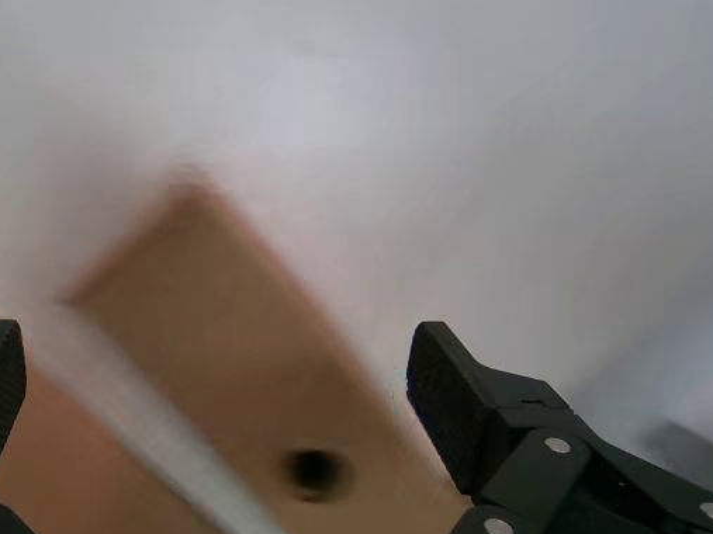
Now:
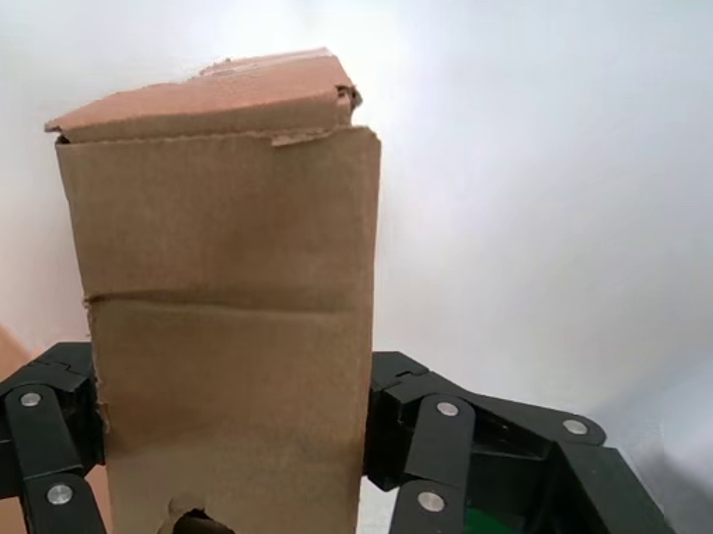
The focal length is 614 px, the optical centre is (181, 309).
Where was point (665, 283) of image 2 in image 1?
[620, 183]
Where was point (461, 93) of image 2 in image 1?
[387, 2]
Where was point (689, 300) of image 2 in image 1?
[646, 198]
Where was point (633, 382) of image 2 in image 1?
[602, 292]
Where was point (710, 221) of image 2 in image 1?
[655, 112]
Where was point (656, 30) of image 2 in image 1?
out of view
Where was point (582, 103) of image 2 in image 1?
[511, 0]
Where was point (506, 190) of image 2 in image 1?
[447, 101]
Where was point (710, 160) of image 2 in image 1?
[646, 49]
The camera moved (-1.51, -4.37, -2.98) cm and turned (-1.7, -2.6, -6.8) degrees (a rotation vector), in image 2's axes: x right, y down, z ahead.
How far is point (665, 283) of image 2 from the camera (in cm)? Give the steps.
Same point in image 1: (620, 183)
Lens distortion: too large to triangulate
Estimated depth ≈ 44.0 cm
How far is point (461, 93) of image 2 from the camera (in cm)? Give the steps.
Same point in image 1: (387, 2)
Lens distortion: small
With the camera's turn undone = (387, 2) rotated by (1.7, 2.6, 6.8) degrees = (459, 2)
Shift in y = 2 - 93 = -91 px
Pixels from centre = 2 - 309 = -307 px
Depth = (focal length * move down - pixels from centre * move ahead) / shift = (614 * (-4.37) - (-307) * (-2.98)) / (-91) = (-2683.18 - 914.86) / (-91) = -3598.04 / (-91) = 39.5 cm
